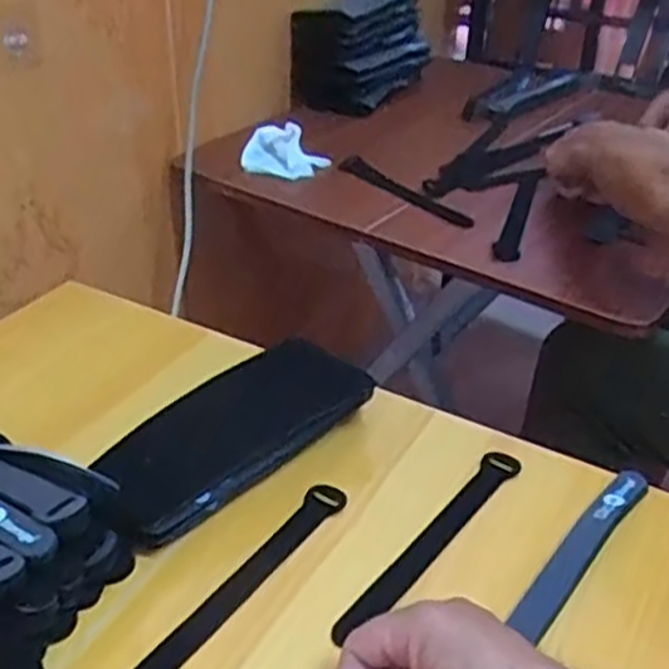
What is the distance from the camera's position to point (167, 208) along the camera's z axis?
3.197 feet

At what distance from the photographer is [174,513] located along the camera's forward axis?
51.7cm

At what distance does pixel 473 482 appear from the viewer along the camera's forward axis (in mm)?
590

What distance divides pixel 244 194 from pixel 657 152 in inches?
16.63

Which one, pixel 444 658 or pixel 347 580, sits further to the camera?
pixel 347 580

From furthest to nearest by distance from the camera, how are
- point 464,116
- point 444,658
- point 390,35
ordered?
1. point 390,35
2. point 464,116
3. point 444,658

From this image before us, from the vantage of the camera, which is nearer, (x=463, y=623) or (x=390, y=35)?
(x=463, y=623)

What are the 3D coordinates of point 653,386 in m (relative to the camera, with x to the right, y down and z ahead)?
(0.308, 0.050, 0.814)

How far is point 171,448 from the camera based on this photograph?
54.2 cm

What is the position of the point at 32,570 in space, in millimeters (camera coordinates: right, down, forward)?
(-155, 121, 432)

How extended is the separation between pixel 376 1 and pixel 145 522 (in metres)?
0.85

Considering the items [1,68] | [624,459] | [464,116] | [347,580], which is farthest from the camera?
[464,116]

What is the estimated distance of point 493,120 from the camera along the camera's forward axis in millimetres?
1067

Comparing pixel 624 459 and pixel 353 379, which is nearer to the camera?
pixel 353 379

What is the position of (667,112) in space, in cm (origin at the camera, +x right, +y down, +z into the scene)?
(32.9, -21.9, 83.9)

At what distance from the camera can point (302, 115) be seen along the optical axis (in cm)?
116.3

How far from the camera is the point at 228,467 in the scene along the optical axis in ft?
1.81

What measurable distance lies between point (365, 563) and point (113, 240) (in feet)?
1.86

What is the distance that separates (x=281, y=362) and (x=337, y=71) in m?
0.60

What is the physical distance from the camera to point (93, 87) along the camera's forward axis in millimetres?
859

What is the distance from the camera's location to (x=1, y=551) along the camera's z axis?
428 mm

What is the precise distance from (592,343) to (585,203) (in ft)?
0.52

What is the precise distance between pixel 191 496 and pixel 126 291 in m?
0.50
